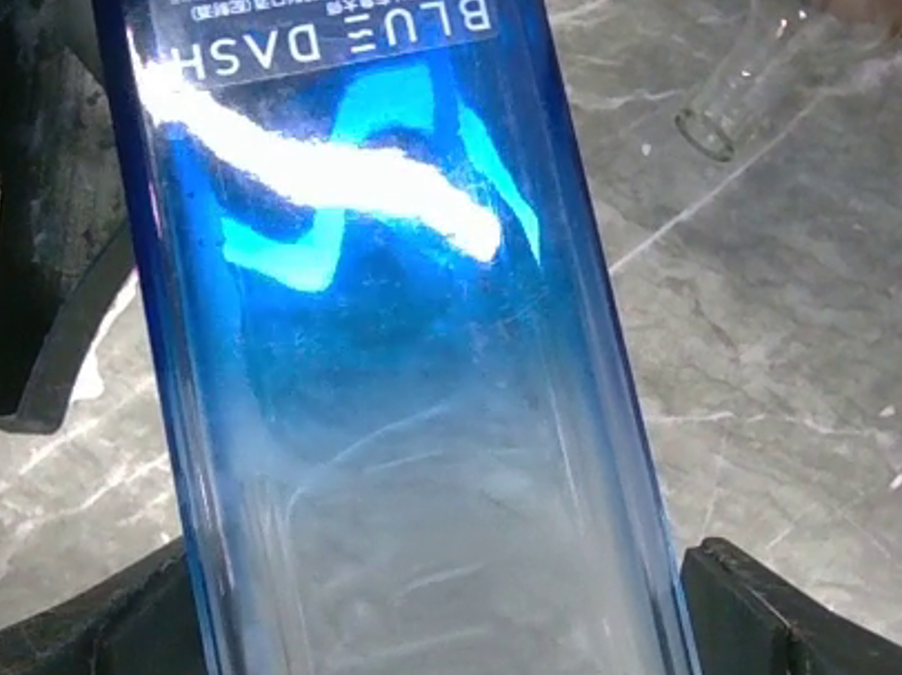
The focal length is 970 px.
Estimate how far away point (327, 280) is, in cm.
12.4
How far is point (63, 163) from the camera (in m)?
0.16
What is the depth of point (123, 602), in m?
0.11
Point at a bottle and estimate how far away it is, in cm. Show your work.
Location: (452, 660)
Opposite edges: (177, 489), (637, 407)
Span in the image = √((637 − 177)² + (489 − 407)²) = 467 px
Physical span ≈ 6.0 cm
Depth = focal length × physical span ÷ span in the image = 970 × 6.0 ÷ 467 = 12.5 cm
